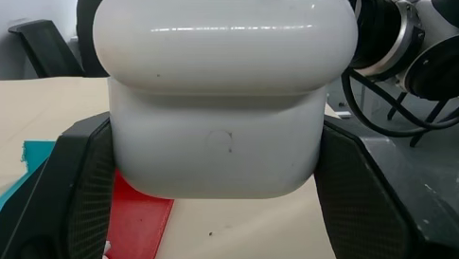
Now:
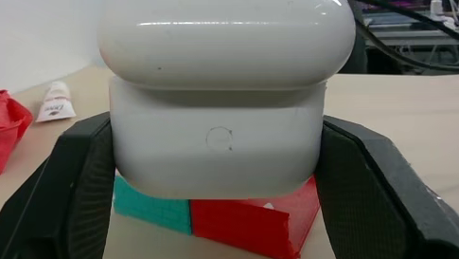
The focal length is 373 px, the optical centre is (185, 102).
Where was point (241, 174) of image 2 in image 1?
moved
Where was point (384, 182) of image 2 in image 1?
on the gripper
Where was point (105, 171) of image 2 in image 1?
on the gripper
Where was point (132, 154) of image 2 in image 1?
moved
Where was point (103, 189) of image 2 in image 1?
on the gripper
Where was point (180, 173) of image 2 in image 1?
moved
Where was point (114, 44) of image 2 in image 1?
moved
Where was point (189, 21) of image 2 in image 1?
moved
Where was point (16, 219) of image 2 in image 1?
on the gripper
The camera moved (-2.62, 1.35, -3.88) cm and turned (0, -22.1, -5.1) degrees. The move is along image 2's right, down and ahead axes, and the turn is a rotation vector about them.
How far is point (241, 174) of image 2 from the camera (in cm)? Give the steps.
Same point in image 1: it moved, so can't triangulate
Depth by eye ≈ 8.4 cm
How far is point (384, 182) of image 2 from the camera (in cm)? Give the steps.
Same point in image 1: it moves with the camera, so can't triangulate
Depth by eye ≈ 6.4 cm
